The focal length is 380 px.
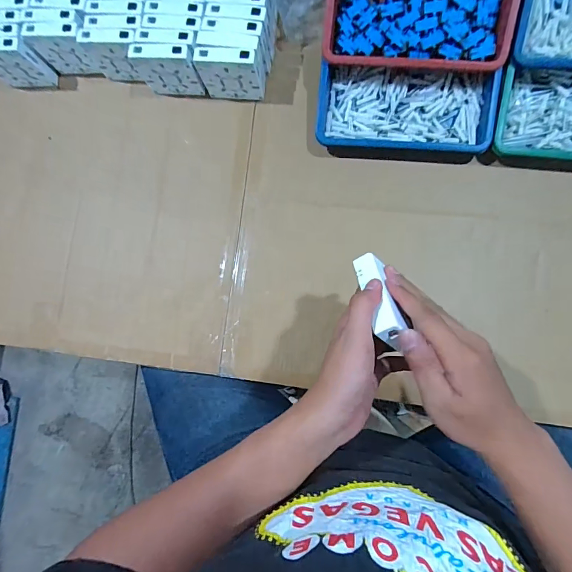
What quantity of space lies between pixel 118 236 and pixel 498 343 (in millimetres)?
584

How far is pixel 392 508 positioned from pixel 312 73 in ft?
1.875

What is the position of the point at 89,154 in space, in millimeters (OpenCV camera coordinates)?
(-321, -214, 614)

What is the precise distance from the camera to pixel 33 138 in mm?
618

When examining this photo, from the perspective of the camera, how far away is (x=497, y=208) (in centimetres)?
51.7

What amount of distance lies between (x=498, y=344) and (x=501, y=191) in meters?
0.208

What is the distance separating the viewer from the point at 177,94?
59.4 cm

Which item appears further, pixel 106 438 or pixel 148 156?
pixel 106 438

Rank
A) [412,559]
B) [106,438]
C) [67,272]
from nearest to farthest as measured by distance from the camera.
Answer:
[412,559], [67,272], [106,438]

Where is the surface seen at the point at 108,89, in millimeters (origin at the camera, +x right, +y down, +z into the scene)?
(-290, -321, 616)

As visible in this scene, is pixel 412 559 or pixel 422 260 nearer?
pixel 412 559

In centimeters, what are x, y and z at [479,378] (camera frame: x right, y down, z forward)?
(15.6, 7.5, 30.5)

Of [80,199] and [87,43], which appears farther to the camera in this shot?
[80,199]

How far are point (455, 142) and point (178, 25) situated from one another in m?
0.413

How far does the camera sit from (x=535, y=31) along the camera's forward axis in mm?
476

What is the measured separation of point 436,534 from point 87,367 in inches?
52.90

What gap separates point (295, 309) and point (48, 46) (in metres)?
0.538

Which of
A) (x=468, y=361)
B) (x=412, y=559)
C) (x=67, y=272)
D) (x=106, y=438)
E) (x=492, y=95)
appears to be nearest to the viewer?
(x=412, y=559)

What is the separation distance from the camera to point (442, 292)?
52.8 cm

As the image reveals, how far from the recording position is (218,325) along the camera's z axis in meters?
0.559

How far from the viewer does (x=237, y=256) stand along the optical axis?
56.7 centimetres

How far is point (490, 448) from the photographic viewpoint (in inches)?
12.18

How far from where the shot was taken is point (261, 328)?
1.818ft
